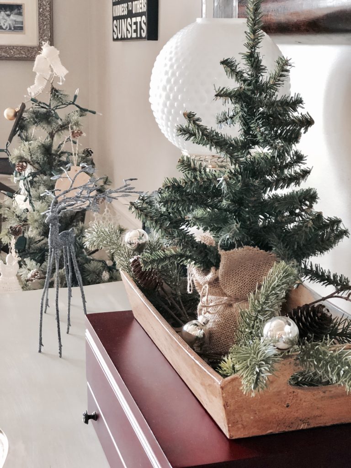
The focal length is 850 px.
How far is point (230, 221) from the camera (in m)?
1.16
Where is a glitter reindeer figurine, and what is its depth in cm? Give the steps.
Position in the image: (67, 237)
Endpoints: (39, 351), (90, 166)
Apparent size = √((90 - 39)² + (351 - 166)²) = 192 px
Actual size ≈ 35.2 cm
Distance from the camera = focal length × actual size / apparent size = 850 × 35.2 / 192 = 155.8 cm
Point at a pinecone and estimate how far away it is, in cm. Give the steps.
Position in the image: (311, 321)
Endpoints: (288, 312), (331, 328)
Apparent size = √((331 - 288)² + (328 - 312)²) = 46 px
Actual size ≈ 5.9 cm
Distance from the camera = focal length × actual size / apparent size = 850 × 5.9 / 46 = 109.0 cm
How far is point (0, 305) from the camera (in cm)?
178.3
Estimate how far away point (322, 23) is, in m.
1.40
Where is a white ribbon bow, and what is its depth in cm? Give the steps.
Position in the image: (46, 69)
Endpoints: (34, 97), (55, 47)
Apparent size = √((55 - 34)² + (97 - 47)²) = 54 px
Actual size ≈ 15.1 cm
Distance from the camera = focal length × actual size / apparent size = 850 × 15.1 / 54 = 237.7 cm
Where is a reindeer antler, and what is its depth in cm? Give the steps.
Position in the image: (87, 192)
Endpoints: (42, 196), (142, 192)
Apparent size = √((142 - 42)² + (196 - 192)²) = 100 px
Actual size ≈ 17.7 cm
Distance from the camera = focal length × actual size / apparent size = 850 × 17.7 / 100 = 150.4 cm
